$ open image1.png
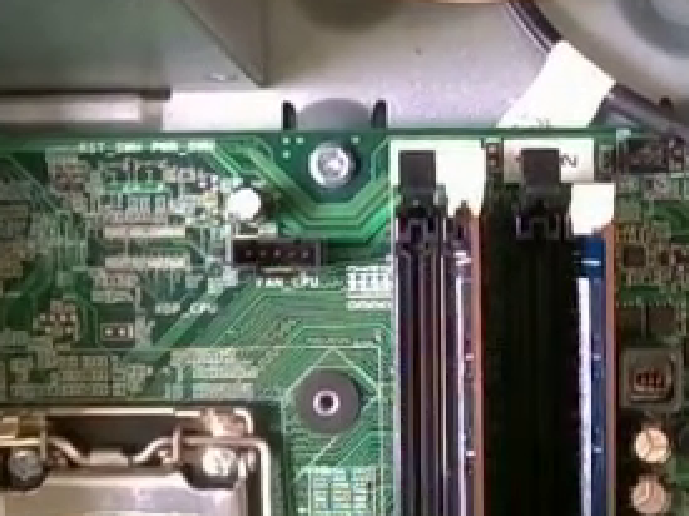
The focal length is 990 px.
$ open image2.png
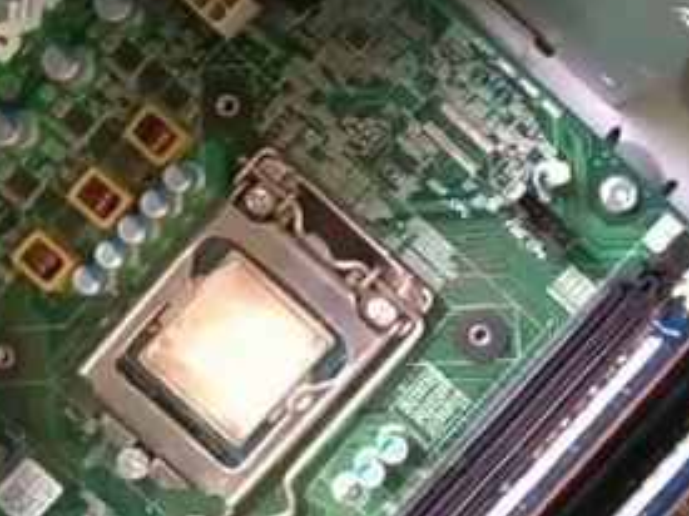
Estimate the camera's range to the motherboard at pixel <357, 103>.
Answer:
8.6 inches
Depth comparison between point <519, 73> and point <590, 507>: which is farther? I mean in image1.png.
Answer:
point <519, 73>
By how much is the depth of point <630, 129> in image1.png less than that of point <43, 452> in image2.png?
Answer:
1.8 inches
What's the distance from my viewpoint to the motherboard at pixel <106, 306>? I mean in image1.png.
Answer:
7.3 inches
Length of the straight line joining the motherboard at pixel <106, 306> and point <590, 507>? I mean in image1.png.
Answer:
3.7 inches
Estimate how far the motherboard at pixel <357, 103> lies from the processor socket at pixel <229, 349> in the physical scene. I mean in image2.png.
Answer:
2.4 inches
